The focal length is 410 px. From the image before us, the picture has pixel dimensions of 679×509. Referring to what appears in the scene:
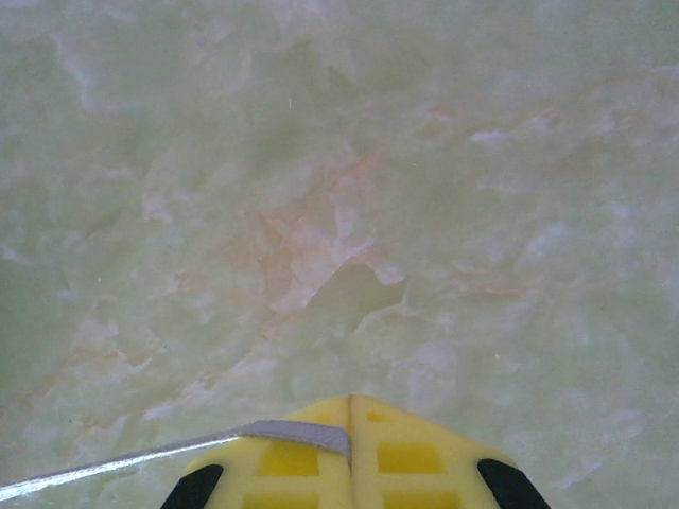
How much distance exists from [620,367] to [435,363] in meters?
0.083

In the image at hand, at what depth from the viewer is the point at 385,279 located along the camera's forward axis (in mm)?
194

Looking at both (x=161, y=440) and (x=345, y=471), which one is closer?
(x=345, y=471)

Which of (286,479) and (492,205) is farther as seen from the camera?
(492,205)

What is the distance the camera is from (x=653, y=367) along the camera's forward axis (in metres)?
0.184

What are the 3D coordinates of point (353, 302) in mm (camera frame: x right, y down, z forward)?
(5, 22, 195)

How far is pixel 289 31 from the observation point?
0.198 metres

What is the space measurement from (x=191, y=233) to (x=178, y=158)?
38mm

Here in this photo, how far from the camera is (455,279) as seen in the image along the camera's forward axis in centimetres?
19.2

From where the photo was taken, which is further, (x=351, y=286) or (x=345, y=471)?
(x=351, y=286)

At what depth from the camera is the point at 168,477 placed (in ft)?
0.667

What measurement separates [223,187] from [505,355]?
15.5 cm

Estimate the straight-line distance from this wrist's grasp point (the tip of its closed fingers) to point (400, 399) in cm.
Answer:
10.9

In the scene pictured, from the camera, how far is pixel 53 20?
20.8cm

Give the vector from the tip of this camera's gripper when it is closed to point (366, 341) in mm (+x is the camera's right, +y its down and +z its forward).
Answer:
(10, 4, 102)

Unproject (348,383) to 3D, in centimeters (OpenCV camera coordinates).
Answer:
(0.3, 6.1, 19.6)

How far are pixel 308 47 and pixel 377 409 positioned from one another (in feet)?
0.574

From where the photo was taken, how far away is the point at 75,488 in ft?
0.680

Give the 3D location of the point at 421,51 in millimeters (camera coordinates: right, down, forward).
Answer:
(37, -96, 192)

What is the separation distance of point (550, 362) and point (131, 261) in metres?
0.206

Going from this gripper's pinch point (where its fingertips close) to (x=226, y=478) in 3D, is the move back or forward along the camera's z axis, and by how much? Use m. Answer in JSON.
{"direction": "back", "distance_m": 0.032}

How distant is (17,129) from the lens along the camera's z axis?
0.687 ft

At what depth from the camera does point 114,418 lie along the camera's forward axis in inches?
8.09

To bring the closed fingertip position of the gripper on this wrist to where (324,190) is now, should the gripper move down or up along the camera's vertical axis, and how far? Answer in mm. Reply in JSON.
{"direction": "up", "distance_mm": 67}

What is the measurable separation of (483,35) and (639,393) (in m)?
0.179
